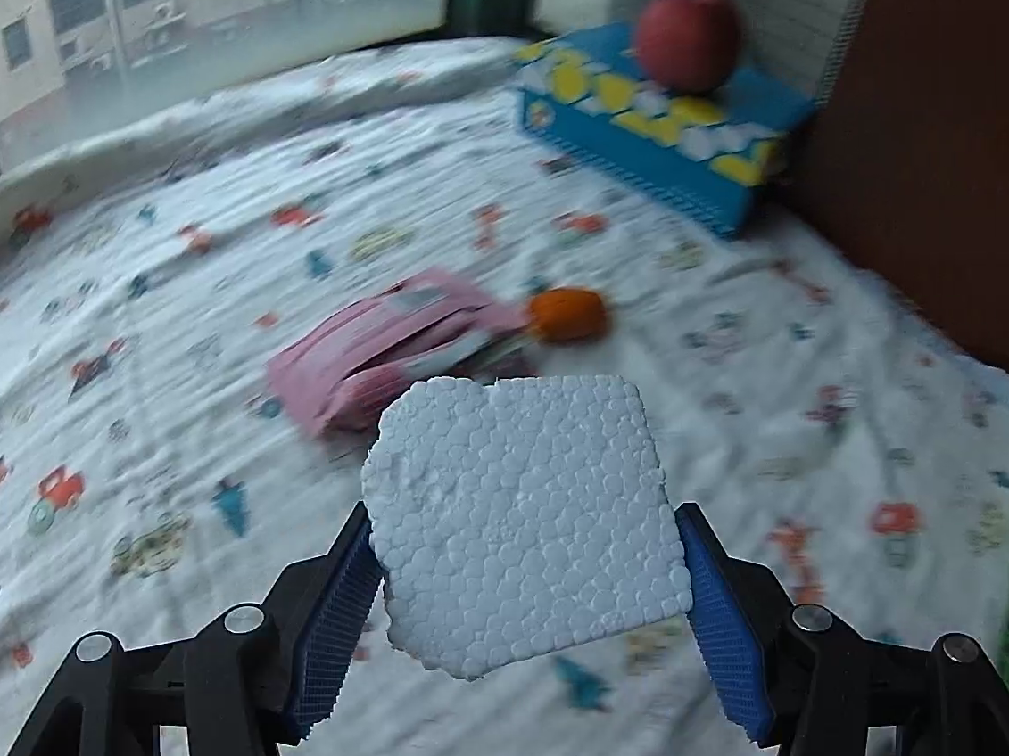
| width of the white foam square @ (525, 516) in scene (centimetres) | 6.3 |
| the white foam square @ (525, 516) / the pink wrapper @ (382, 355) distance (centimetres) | 17.4 |
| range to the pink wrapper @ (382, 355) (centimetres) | 26.4 |
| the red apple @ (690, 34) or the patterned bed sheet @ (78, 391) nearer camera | patterned bed sheet |
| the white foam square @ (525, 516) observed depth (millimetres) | 109 |
